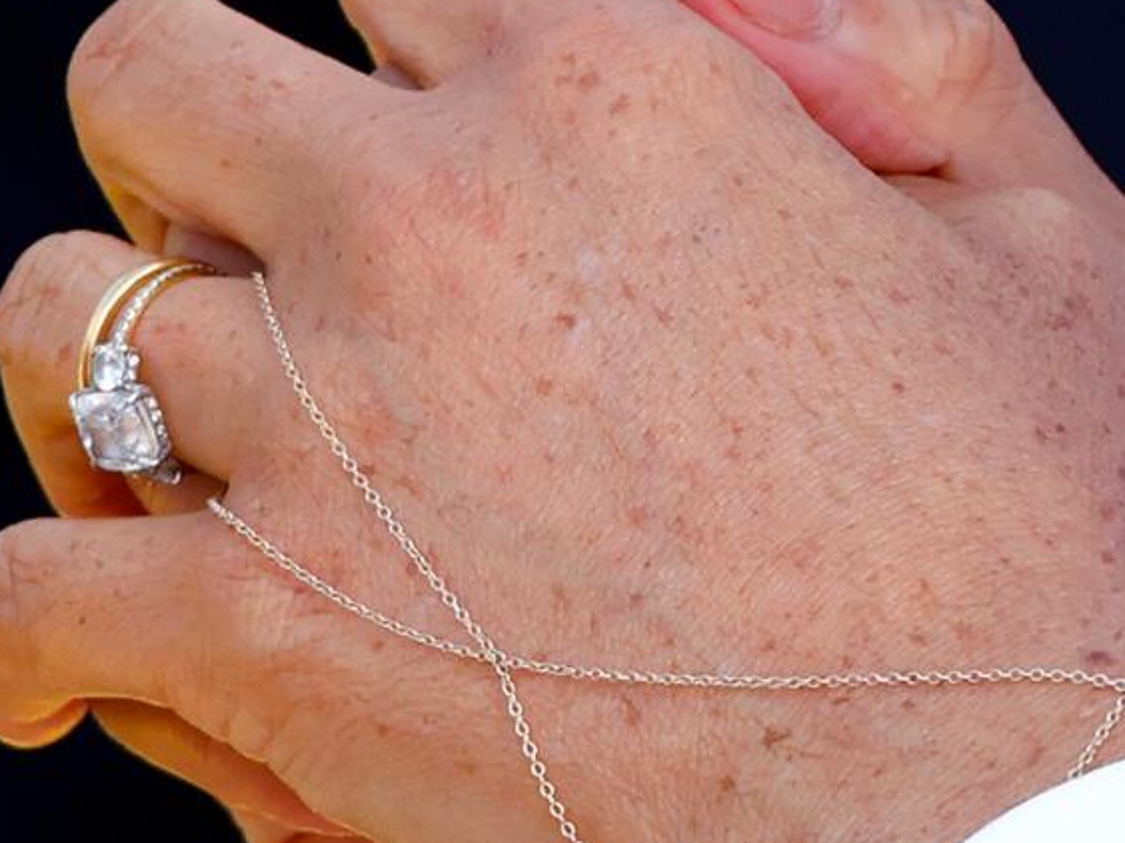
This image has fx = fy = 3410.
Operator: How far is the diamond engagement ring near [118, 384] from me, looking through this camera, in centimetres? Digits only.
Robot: 33.3
